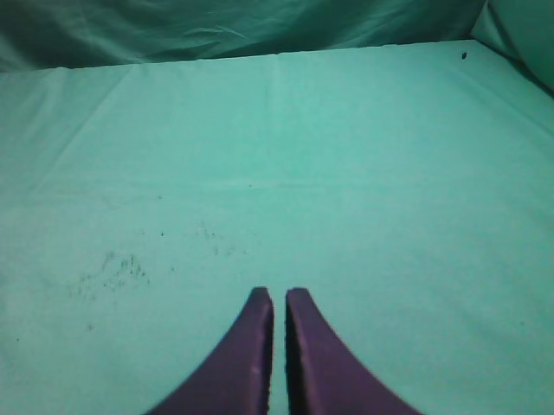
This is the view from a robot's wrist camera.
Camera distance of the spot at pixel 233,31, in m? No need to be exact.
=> around 0.70 meters
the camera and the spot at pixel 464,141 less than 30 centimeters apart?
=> no
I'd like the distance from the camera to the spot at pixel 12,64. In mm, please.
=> around 740 millimeters
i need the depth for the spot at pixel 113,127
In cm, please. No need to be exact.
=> around 53 centimeters
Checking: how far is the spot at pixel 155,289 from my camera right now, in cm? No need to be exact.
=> around 31 centimeters
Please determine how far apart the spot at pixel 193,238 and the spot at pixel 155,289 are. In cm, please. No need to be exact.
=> around 6 centimeters
